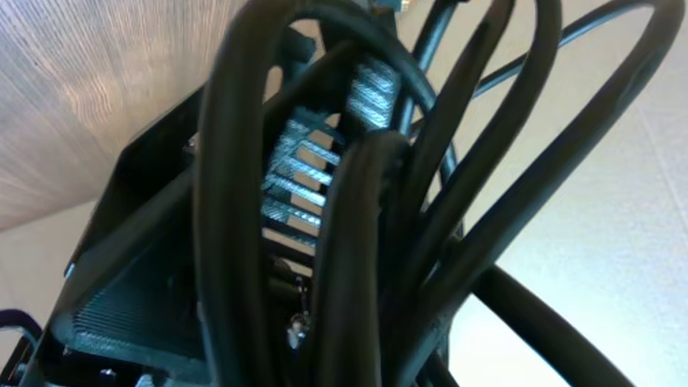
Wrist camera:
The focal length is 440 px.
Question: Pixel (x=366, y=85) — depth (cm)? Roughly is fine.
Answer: 10 cm.

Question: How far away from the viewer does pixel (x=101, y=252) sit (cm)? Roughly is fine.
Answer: 8 cm.

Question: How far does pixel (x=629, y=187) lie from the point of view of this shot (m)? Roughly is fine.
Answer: 0.36 m.

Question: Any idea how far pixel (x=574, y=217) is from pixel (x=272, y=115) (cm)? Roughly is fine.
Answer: 41 cm.

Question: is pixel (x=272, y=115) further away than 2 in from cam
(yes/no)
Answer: Yes.

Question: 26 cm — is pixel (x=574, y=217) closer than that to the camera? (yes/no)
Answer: No.

